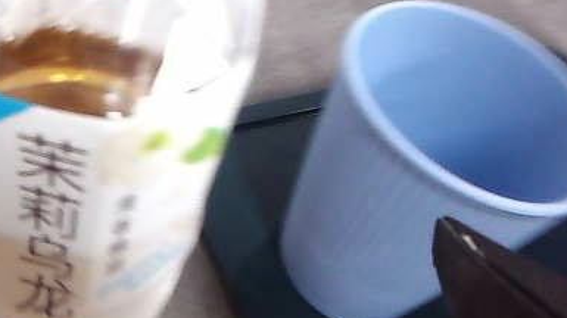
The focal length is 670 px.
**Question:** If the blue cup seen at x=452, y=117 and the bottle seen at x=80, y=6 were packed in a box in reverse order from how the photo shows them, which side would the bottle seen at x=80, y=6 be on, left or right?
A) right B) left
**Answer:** A) right

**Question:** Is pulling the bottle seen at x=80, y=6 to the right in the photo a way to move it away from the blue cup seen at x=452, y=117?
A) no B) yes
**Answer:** A) no

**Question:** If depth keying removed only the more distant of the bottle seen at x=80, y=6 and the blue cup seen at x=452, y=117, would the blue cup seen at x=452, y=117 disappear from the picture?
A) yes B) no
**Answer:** A) yes

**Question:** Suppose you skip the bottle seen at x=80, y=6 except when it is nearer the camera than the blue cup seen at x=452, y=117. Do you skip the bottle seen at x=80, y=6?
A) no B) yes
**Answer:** A) no

